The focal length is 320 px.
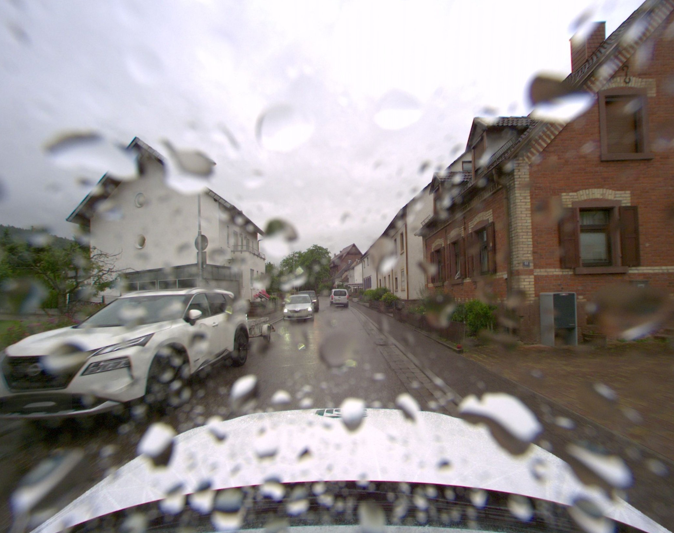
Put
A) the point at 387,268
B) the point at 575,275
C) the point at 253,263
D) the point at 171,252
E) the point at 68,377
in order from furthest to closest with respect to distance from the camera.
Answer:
1. the point at 387,268
2. the point at 253,263
3. the point at 171,252
4. the point at 575,275
5. the point at 68,377

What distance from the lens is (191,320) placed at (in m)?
4.67

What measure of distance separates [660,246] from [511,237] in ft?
12.3

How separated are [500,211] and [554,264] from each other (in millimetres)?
2051

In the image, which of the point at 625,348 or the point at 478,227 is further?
the point at 478,227

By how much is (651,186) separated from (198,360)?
11453mm

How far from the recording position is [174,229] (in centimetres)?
2166

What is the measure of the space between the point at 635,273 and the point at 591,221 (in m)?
1.69

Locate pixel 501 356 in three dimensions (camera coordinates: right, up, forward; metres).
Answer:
(3.49, -1.89, 6.57)

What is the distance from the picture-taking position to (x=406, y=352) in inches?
295

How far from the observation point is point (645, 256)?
8199 millimetres

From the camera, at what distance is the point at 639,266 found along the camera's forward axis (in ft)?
26.8

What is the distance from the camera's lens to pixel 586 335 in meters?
7.55

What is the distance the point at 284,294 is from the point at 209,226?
15570mm

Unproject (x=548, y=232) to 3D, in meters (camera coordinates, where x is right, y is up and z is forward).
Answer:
(5.46, 0.85, 8.23)

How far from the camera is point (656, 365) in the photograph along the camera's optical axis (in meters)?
5.63

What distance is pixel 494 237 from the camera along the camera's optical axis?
945cm

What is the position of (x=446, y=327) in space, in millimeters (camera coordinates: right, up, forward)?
(2838, -1573, 8084)

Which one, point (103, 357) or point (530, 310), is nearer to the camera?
point (103, 357)

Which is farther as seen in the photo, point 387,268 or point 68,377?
point 387,268

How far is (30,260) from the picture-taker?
10.4 meters

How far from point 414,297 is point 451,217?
8740 millimetres

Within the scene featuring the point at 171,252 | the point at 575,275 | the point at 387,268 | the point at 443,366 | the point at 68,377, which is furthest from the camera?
the point at 387,268
